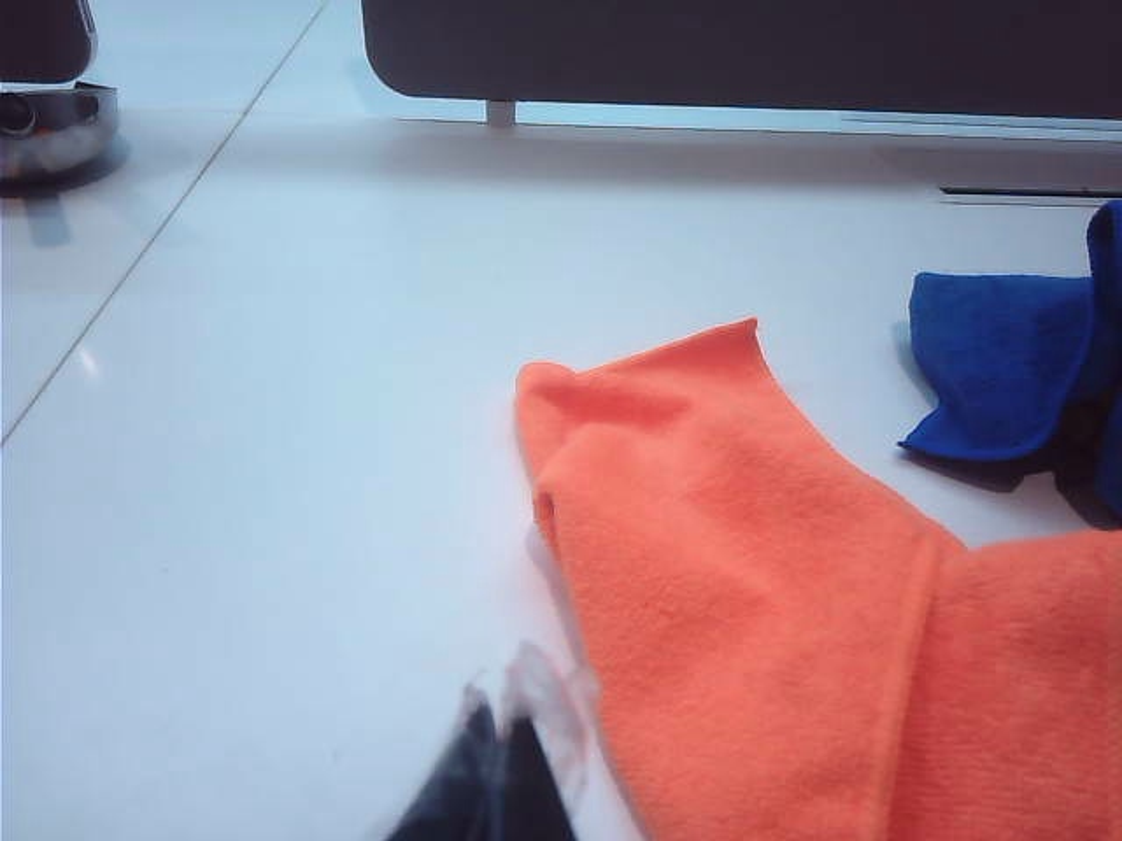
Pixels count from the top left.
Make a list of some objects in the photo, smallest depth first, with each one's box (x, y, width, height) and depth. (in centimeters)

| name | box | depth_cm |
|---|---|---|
| orange towel | [517, 322, 605, 519] | 22.1 |
| blue towel | [901, 201, 221, 316] | 32.9 |
| round metal object | [0, 82, 119, 102] | 48.0 |
| black monitor | [363, 0, 759, 119] | 65.3 |

